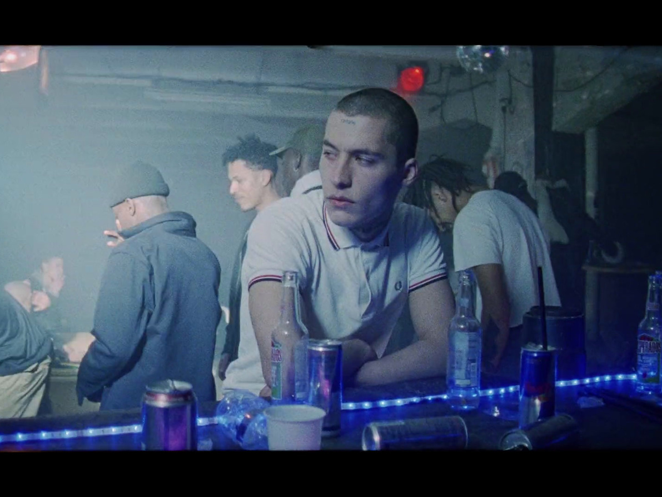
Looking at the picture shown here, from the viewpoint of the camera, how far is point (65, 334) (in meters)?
2.52

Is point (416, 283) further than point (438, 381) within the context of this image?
Yes

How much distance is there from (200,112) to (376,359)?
117cm

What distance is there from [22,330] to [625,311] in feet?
9.51

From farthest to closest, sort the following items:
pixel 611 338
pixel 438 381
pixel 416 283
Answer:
1. pixel 611 338
2. pixel 416 283
3. pixel 438 381

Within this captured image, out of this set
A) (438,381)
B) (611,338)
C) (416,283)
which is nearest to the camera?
(438,381)

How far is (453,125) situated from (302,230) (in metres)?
0.86

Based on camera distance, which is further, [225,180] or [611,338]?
[611,338]

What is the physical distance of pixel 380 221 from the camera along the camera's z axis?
2744mm

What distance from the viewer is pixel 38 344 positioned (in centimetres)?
251

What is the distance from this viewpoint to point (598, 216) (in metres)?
3.45

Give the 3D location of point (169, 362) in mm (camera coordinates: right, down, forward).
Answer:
(-619, 436, 2580)

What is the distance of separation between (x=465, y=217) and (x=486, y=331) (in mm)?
527

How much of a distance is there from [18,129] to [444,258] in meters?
1.76

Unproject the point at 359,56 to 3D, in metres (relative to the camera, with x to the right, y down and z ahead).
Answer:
(0.12, -0.79, 2.76)

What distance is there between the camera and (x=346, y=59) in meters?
2.76

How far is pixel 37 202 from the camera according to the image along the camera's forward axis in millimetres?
2477

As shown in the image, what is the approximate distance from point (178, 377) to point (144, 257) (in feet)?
1.56

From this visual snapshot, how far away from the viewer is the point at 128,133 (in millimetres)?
2543

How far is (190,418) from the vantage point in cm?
155

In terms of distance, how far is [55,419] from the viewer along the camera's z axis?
72.6 inches

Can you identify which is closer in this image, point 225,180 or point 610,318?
point 225,180

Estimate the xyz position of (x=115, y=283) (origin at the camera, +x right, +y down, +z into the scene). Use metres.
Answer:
(-0.81, 0.13, 2.53)
